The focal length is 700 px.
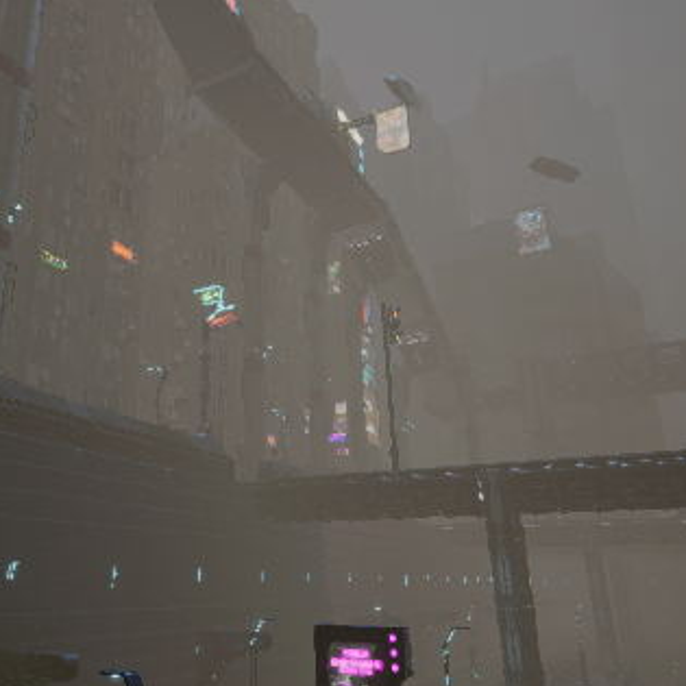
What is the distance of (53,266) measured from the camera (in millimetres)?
39907

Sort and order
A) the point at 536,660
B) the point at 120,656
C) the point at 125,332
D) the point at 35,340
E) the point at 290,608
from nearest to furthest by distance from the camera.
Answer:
the point at 120,656 < the point at 536,660 < the point at 35,340 < the point at 290,608 < the point at 125,332

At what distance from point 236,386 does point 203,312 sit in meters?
8.18

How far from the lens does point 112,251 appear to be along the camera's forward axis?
149 feet

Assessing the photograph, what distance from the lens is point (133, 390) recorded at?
47662mm

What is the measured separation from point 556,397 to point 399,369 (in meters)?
17.1

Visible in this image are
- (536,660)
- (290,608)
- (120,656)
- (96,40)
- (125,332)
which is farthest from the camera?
(96,40)

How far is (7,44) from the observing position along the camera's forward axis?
31665 millimetres

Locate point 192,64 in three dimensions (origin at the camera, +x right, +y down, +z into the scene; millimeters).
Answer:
(-10117, -18598, 44475)

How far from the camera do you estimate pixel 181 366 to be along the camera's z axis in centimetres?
5531

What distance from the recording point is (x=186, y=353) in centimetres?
5559

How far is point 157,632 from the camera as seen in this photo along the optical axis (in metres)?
29.4

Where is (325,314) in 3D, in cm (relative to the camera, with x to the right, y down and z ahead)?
(-245, -329, 7748)

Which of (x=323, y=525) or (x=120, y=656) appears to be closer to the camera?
(x=120, y=656)

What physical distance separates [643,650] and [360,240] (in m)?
52.3

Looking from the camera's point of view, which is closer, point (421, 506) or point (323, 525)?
point (421, 506)

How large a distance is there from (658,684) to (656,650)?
24952 mm

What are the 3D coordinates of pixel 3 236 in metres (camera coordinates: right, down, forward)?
(-15.64, -4.93, 29.68)

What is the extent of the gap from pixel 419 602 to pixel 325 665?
45853 mm

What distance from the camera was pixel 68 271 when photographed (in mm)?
41110

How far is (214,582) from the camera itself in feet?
112

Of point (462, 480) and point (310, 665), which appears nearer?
point (462, 480)

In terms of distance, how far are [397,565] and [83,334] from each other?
3137 centimetres
